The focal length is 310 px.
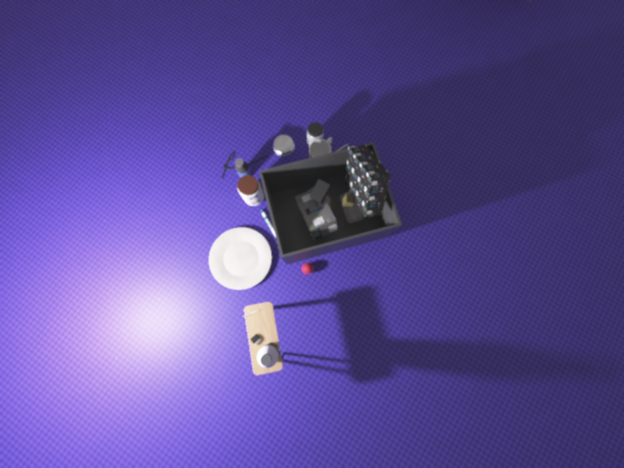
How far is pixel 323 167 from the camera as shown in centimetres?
112.4

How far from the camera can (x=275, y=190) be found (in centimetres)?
122.2

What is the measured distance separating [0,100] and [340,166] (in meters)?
1.474

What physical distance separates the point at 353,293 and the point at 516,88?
1137mm

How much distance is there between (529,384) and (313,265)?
882mm

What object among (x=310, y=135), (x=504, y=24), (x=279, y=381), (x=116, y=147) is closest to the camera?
(x=279, y=381)

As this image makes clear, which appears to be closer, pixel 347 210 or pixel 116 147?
pixel 347 210

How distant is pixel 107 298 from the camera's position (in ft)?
3.805

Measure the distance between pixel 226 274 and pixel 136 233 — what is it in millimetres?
394

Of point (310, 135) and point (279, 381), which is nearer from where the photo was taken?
point (279, 381)

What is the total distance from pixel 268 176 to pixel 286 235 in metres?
0.247

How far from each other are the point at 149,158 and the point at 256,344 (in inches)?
34.43

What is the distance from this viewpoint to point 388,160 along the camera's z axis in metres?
1.274

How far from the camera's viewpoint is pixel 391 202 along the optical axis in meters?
1.012

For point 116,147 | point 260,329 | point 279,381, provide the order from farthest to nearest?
point 116,147
point 279,381
point 260,329

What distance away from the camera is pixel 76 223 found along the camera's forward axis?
1215 millimetres

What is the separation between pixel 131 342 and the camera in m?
1.130

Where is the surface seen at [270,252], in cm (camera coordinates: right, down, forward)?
(-15.7, 6.8, 117.7)

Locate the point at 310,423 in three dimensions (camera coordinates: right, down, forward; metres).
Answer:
(-0.005, 0.660, 1.080)

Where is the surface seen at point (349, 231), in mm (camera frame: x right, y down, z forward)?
(147, -10, 1212)

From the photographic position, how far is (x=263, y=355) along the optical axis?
0.832 m

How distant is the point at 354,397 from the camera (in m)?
1.097
